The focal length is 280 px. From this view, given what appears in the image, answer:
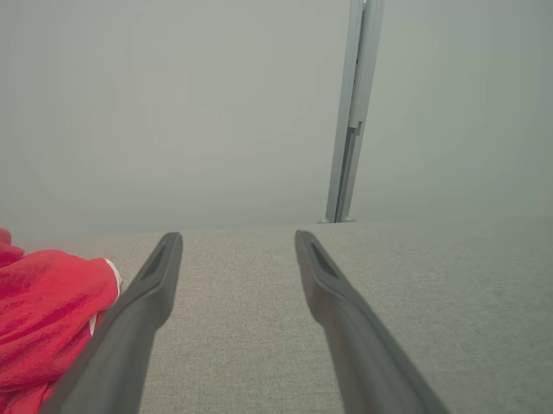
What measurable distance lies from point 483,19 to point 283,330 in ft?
2.727

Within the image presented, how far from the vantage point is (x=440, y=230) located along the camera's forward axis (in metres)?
0.490

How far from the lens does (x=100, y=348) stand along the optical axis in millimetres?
57

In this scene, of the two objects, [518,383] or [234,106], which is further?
[234,106]

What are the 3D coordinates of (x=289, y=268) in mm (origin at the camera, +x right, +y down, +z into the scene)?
(16, 76, 352)

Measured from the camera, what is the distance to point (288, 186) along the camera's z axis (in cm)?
74.9

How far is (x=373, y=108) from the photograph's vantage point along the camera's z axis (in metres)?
0.726

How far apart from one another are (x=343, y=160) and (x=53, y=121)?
2.284 ft

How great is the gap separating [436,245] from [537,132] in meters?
0.662

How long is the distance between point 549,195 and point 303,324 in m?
1.034

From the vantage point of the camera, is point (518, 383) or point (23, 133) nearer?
point (518, 383)

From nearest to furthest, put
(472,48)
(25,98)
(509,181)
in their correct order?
(25,98)
(472,48)
(509,181)

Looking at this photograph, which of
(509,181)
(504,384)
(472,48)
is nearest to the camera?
(504,384)

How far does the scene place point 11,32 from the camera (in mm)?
495

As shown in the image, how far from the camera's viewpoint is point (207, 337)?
0.245m

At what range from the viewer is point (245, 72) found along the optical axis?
0.628 meters

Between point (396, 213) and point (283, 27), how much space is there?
1.863ft

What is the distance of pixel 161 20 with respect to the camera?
556 mm

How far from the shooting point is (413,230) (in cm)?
48.9

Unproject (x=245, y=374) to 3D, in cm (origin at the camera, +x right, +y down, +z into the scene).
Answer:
(-2.4, 13.3, 21.6)

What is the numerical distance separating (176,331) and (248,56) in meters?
0.578

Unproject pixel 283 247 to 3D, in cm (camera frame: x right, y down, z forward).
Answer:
(1.0, 5.8, 40.4)
